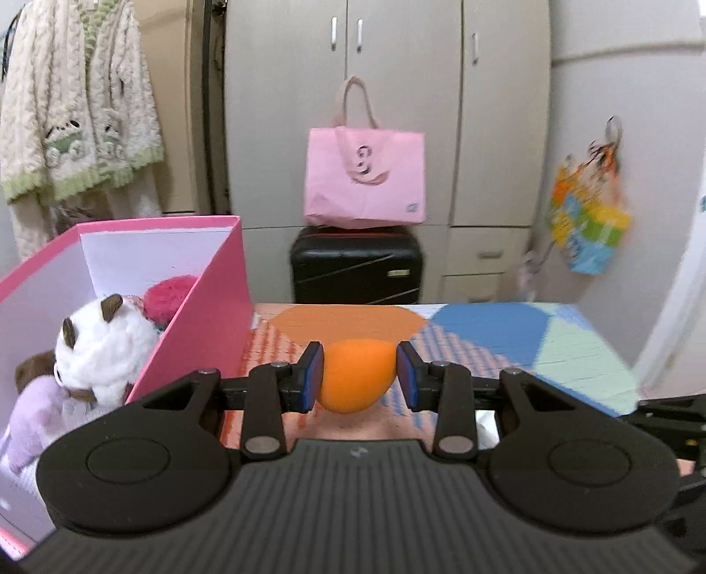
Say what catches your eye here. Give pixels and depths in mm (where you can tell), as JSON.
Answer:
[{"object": "pink box", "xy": [208, 318], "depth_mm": 188}, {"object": "pink tote bag", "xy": [364, 177], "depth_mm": 839}, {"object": "lilac plush", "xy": [33, 420]}, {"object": "red fuzzy toy", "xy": [168, 298], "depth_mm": 250}, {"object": "white plush panda", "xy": [104, 345], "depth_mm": 154}, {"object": "orange soft ball", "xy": [355, 375], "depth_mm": 146}]

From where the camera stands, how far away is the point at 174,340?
13.7 centimetres

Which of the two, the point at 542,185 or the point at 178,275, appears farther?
the point at 542,185

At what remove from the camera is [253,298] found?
1096mm

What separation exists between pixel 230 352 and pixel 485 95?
1.015 metres

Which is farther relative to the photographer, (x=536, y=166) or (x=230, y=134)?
(x=536, y=166)

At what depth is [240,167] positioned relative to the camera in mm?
899

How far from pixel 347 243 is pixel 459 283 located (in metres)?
0.527

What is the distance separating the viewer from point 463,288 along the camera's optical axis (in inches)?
46.62

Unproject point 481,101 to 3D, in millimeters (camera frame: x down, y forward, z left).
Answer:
(-536, 878, -389)

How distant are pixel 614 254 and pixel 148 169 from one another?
1427mm

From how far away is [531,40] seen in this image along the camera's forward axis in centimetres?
77.9

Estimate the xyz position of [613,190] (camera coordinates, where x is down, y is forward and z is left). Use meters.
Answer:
(-0.211, 0.636, -0.659)

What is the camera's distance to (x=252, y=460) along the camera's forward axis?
53 mm

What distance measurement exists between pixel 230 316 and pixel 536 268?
1129mm

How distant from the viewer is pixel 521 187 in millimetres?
1025

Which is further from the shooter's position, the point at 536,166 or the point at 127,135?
the point at 536,166

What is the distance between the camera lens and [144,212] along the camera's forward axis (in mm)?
950
